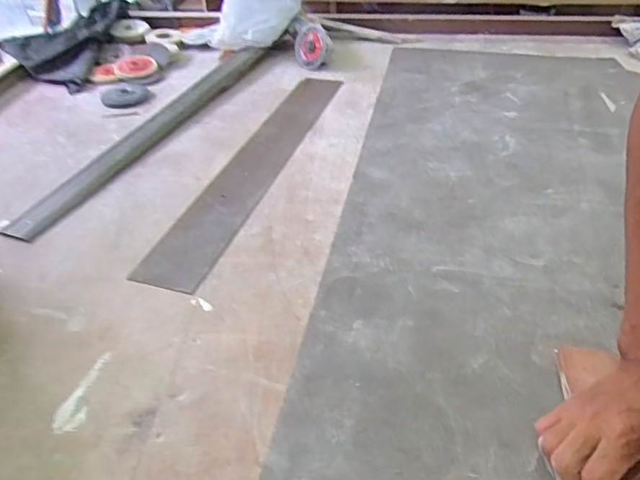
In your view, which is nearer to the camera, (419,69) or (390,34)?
(419,69)

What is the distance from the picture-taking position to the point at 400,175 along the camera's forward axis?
81.2cm

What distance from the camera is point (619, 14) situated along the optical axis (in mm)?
1263

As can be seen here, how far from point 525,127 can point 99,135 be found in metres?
0.776

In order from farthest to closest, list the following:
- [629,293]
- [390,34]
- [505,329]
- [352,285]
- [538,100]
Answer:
1. [390,34]
2. [538,100]
3. [352,285]
4. [505,329]
5. [629,293]

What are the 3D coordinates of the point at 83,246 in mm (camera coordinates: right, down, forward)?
(-315, 8, 667)

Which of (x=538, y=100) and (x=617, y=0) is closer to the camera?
(x=538, y=100)

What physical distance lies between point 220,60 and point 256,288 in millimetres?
709

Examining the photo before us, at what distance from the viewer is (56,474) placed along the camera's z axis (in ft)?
1.447

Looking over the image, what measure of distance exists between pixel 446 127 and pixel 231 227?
18.46 inches

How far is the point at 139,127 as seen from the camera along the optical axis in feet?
2.995

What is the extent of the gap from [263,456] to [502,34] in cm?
123.7

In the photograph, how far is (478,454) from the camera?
45.4cm

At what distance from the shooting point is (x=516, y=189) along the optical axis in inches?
30.52

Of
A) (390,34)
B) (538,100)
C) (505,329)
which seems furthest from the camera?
(390,34)

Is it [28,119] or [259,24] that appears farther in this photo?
[259,24]

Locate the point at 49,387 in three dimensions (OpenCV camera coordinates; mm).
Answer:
(-274, 149, 506)

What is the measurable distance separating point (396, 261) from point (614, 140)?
20.77 inches

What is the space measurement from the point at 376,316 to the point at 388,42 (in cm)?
92.0

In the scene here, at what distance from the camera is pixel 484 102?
3.319 ft

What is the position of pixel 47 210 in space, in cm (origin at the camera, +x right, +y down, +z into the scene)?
(-39.6, -4.3, 72.6)

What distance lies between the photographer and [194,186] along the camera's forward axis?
0.796m

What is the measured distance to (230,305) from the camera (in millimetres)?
592
